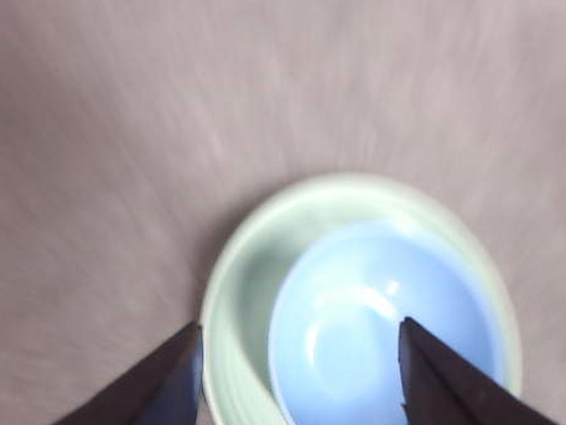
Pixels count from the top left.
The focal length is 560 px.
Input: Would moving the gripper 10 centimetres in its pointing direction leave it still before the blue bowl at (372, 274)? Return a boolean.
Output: true
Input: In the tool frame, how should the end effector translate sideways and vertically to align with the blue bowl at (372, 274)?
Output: 4.6 centimetres right, then 10.8 centimetres down
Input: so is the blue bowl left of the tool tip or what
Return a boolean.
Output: false
